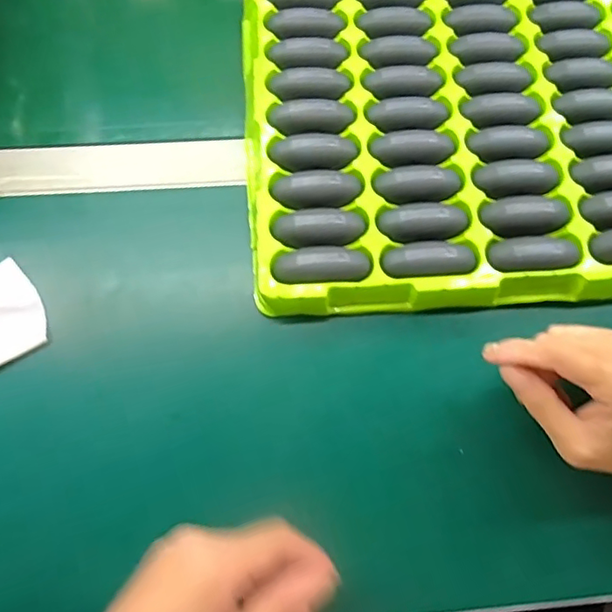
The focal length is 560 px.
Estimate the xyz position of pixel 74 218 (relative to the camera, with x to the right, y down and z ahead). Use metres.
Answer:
(-0.172, -0.069, 0.429)

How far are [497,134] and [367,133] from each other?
100 mm

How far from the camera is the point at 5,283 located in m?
0.418

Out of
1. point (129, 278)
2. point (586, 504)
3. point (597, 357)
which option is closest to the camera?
point (597, 357)

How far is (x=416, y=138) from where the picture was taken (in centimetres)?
40.5

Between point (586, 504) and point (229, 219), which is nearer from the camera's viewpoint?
point (586, 504)

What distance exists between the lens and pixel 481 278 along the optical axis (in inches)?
14.97

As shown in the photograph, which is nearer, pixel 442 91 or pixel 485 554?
pixel 485 554

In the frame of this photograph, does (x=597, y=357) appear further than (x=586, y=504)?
No

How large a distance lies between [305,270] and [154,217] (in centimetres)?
13.1

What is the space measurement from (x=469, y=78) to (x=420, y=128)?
0.060 metres

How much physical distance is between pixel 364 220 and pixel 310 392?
12.8 cm

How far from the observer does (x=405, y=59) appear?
0.432 metres

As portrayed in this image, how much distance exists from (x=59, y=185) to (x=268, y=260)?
18.0 cm

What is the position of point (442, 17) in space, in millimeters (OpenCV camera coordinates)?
(118, -250, 443)

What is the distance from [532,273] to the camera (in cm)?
37.8

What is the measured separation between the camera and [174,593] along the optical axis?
0.909 feet

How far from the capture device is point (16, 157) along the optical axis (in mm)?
436

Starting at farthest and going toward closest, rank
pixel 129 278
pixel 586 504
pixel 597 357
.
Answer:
1. pixel 129 278
2. pixel 586 504
3. pixel 597 357

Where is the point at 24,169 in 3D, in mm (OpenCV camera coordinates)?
(-214, -108, 436)

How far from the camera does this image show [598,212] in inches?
15.31

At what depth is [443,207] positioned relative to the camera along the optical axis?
392mm

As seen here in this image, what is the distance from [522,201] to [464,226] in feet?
0.150
